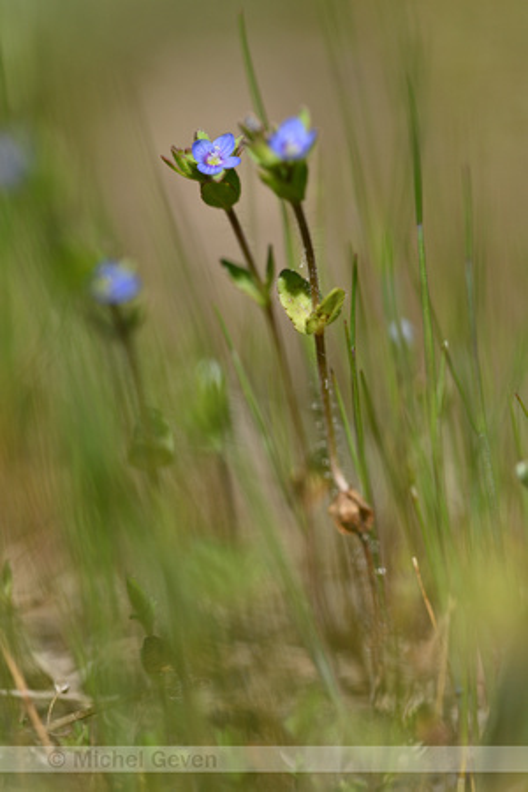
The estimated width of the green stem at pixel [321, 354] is 0.1 cm.
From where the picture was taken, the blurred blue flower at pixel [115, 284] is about 23.1 cm away.
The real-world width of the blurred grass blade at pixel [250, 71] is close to 0.1 cm.
